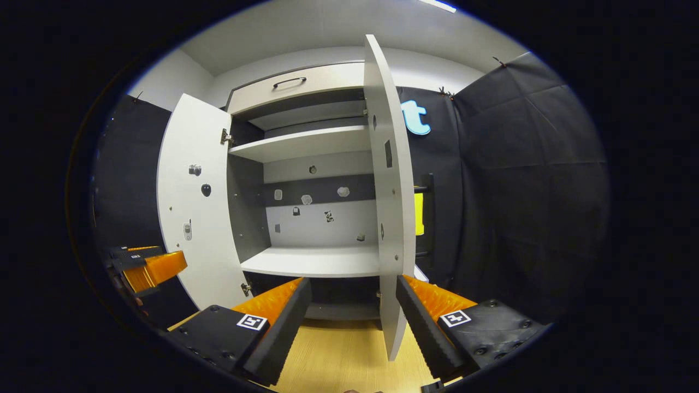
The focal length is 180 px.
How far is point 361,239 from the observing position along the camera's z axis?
0.714 m

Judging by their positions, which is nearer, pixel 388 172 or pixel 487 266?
pixel 388 172

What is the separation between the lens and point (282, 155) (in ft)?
2.120

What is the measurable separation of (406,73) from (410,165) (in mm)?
1213

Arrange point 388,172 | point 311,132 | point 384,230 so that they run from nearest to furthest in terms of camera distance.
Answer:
1. point 388,172
2. point 384,230
3. point 311,132

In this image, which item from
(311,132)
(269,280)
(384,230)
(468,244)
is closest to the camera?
(384,230)

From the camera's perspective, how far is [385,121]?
0.209 metres

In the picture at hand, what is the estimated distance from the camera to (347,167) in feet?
2.314

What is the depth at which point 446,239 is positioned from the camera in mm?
877

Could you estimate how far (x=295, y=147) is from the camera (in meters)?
0.562

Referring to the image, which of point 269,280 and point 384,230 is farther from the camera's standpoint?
point 269,280

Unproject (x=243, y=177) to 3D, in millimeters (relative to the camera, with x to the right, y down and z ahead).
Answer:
(-418, -103, 582)

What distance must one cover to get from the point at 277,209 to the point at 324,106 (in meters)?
0.532

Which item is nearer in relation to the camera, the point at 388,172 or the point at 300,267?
the point at 388,172

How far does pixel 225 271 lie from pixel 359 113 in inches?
32.92

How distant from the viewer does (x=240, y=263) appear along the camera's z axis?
478mm

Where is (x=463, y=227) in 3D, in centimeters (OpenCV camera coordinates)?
(66.3, 18.0, 86.1)

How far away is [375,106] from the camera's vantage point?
26.9 cm

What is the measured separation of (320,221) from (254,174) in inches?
14.54

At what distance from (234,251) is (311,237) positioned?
0.341 metres

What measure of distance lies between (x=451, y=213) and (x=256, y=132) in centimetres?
111.9

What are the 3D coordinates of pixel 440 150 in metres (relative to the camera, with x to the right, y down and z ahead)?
(0.511, -0.324, 0.855)

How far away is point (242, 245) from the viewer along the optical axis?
0.527 metres
